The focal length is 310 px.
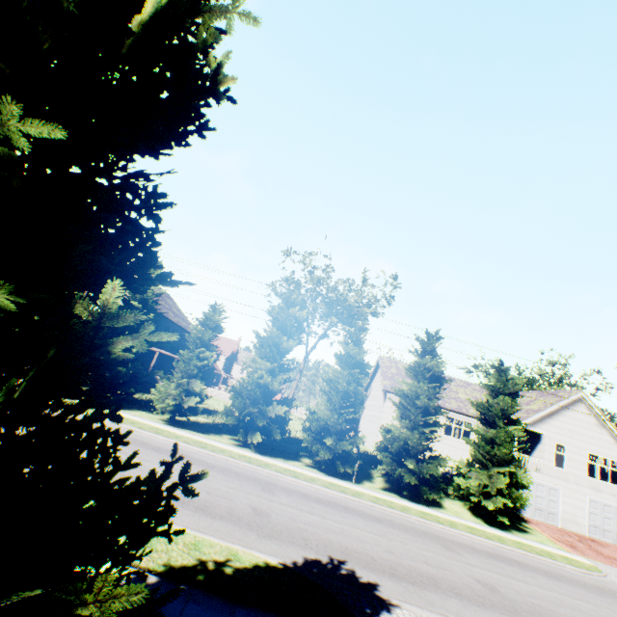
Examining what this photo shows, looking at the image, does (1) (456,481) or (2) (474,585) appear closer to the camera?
(2) (474,585)

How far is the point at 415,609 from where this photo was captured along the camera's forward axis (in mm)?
7543

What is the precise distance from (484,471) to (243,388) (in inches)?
667

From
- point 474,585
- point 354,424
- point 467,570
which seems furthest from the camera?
point 354,424

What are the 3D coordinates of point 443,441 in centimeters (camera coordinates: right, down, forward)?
(1350, 1321, 3075)

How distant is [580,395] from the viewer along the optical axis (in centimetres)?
2759

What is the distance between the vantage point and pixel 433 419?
2078 cm

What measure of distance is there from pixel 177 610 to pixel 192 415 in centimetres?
1666

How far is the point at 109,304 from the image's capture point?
77.0 inches

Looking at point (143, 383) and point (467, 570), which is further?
point (467, 570)

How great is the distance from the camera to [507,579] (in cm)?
1144

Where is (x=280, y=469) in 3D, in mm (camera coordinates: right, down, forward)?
(-1582, 8980, 17156)

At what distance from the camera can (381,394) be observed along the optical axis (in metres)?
34.0

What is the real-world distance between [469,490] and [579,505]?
12494 mm

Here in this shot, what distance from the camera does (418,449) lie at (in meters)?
20.5

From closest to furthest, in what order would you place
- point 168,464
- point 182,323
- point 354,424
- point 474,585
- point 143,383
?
1. point 143,383
2. point 168,464
3. point 474,585
4. point 182,323
5. point 354,424

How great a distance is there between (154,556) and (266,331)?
16581 mm

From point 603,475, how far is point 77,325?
4158cm

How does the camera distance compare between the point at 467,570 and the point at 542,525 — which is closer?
the point at 467,570

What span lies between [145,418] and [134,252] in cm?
2056

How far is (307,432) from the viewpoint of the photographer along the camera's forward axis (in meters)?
21.4

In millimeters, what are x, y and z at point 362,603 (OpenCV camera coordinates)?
(1266, 6847, 7172)

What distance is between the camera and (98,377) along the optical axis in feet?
8.08
